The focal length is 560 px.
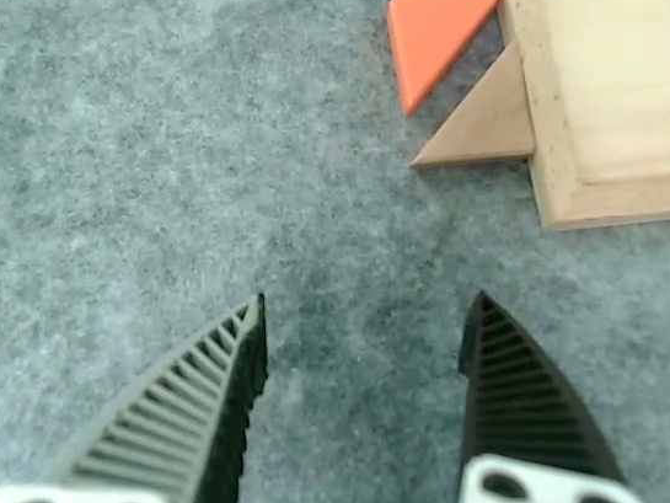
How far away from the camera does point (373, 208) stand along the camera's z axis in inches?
5.64

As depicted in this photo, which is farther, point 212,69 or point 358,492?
point 212,69

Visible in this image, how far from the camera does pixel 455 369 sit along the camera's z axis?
13.6 centimetres

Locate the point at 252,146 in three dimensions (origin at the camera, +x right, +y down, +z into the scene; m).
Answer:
(-0.022, -0.028, 0.146)

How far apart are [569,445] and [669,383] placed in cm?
6.9

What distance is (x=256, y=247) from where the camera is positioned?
0.139 meters

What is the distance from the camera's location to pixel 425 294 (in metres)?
0.139

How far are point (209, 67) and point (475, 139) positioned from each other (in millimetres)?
74

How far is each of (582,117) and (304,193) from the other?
7.4cm

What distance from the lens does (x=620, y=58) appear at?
0.148 meters

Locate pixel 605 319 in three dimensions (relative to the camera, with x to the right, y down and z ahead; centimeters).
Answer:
(6.6, 1.6, 14.1)

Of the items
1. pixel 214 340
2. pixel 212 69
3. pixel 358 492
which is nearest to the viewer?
pixel 214 340

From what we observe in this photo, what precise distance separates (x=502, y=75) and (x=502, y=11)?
2.2cm

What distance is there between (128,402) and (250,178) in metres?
0.069

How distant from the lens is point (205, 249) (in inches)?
5.46

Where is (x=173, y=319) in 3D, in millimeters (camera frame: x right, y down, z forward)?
(-39, 16, 134)

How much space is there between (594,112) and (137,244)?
4.76 inches

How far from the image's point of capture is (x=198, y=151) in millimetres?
145

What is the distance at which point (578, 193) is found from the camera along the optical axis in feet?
0.468

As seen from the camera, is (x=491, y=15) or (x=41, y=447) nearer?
(x=41, y=447)

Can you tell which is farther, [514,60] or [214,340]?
[514,60]

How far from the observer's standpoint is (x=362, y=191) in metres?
0.144

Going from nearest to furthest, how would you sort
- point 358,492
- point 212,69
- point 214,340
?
point 214,340, point 358,492, point 212,69
